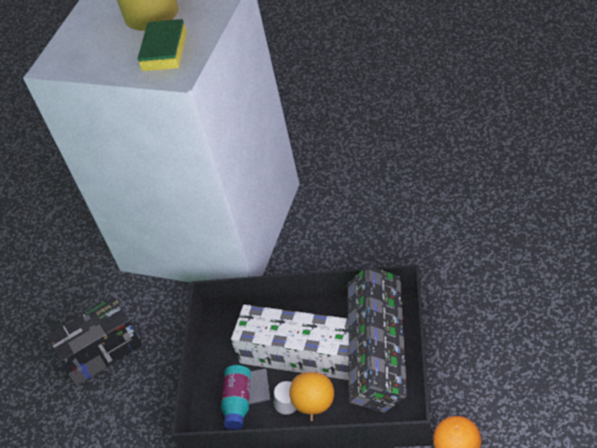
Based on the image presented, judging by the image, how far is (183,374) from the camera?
58.13 inches

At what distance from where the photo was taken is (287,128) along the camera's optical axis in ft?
6.30

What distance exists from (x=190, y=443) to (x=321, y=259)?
0.43 metres

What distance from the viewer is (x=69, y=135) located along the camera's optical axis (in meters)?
1.45

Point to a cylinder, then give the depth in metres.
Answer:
(283, 399), 1.436 metres

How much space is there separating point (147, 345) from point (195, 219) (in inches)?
10.18

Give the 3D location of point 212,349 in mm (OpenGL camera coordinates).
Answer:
(-152, -220, -1579)

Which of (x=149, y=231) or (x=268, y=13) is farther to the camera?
(x=268, y=13)

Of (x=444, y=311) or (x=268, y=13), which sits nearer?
(x=444, y=311)

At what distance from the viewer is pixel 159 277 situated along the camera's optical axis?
170.8 cm

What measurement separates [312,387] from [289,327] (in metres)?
0.14

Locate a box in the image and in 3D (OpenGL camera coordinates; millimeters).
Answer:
[292,341], at (-10, -192, -1473)

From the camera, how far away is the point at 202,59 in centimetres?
133.1

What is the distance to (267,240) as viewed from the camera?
1.67m

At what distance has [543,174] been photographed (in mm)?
1724

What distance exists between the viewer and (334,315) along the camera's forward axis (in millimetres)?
1584

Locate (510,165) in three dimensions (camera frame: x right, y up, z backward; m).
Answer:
(0.413, 0.114, -1.751)

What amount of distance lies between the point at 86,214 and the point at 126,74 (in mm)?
580

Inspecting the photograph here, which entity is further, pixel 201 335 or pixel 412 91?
pixel 412 91
